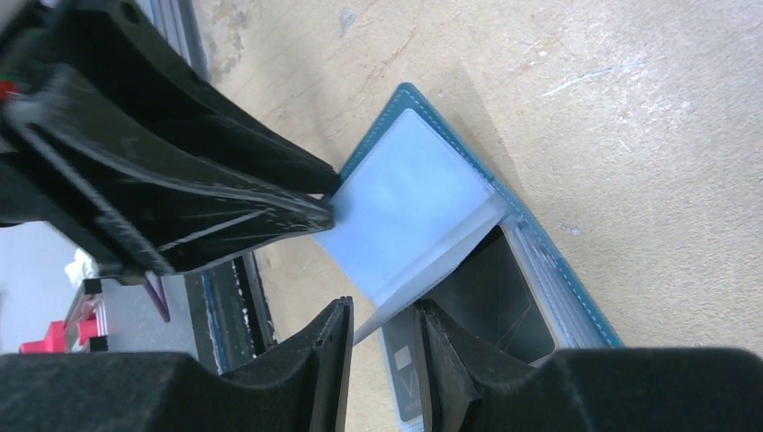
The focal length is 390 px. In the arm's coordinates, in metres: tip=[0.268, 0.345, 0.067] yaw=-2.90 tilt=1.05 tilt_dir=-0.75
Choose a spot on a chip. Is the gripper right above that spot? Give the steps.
Chip: pixel (402, 356)
Where the gripper would land: (463, 302)
Gap right in the image ~ -0.029 m
Gap up in the image ~ -0.028 m
Image right, in the arm's axes = (cos(yaw), sin(yaw)) = (cos(-2.90), sin(-2.90)) = (-0.971, -0.239)
Image up, in the arm's axes = (-sin(yaw), cos(yaw)) = (0.239, -0.971)
Move = gap right * image right + gap up * image up = -0.029 * (-0.971, -0.239) + (-0.028) * (0.239, -0.971) = (0.021, 0.034) m
Target = tip + move = (0.268, 0.345) + (0.021, 0.034) = (0.289, 0.379) m
Distance to move = sqrt(0.021**2 + 0.034**2) = 0.040 m
Lined up (within 0.02 m)? 0.040 >= 0.02, so no
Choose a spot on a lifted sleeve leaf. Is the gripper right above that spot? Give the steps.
Lifted sleeve leaf: pixel (452, 254)
Where the gripper would land: (463, 302)
Gap right in the image ~ 0.006 m (measured parallel to the ground, though from here the point appears left of the landing spot)
Gap up in the image ~ 0.023 m
Image right, in the arm's axes = (cos(yaw), sin(yaw)) = (cos(-2.90), sin(-2.90)) = (-0.971, -0.239)
Image up, in the arm's axes = (-sin(yaw), cos(yaw)) = (0.239, -0.971)
Move = gap right * image right + gap up * image up = 0.006 * (-0.971, -0.239) + 0.023 * (0.239, -0.971) = (0.000, -0.024) m
Target = tip + move = (0.268, 0.345) + (0.000, -0.024) = (0.268, 0.321) m
Distance to move = sqrt(0.000**2 + (-0.024)**2) = 0.024 m
Lined up (within 0.02 m)? 0.024 >= 0.02, so no
